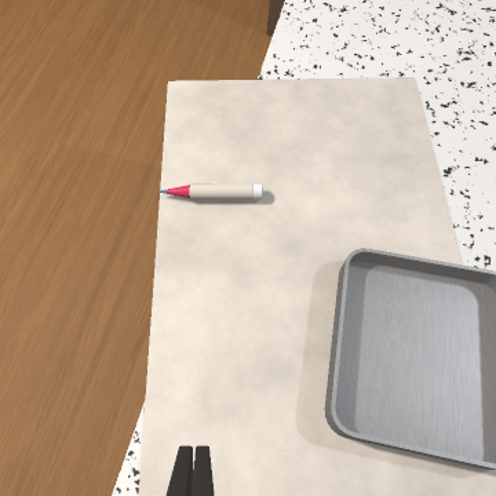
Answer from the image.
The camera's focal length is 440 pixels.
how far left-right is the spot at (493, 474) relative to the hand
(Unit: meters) 0.193 m right, more or less.
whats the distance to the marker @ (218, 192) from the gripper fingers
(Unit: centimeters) I'd put it at 26.2 cm.
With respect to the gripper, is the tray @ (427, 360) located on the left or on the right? It's right for the tray @ (427, 360).
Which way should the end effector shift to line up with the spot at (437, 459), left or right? Right, that's it.
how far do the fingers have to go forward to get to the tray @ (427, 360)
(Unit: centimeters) Roughly 17.0 cm ahead of the tips.
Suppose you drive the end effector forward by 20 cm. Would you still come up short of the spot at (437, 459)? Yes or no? No.
